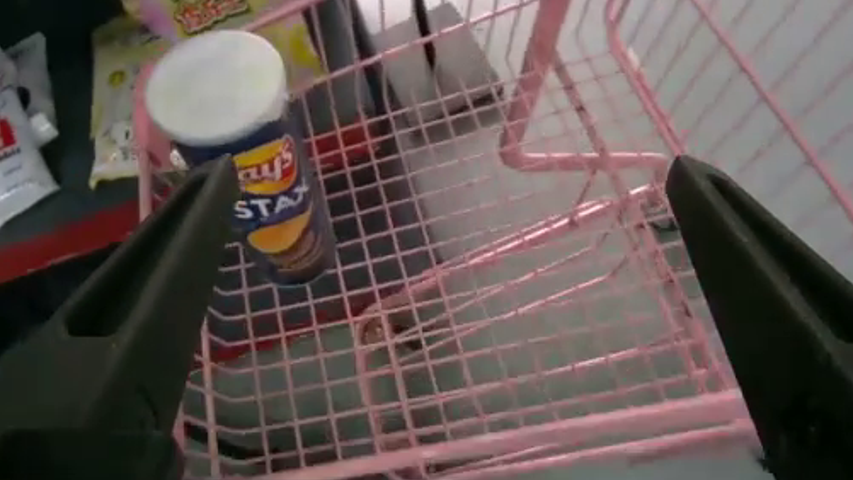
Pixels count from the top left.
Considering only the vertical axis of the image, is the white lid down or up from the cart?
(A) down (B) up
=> B
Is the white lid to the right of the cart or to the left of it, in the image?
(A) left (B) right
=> A
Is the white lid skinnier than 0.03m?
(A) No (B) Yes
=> A
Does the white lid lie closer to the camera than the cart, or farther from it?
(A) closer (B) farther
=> A
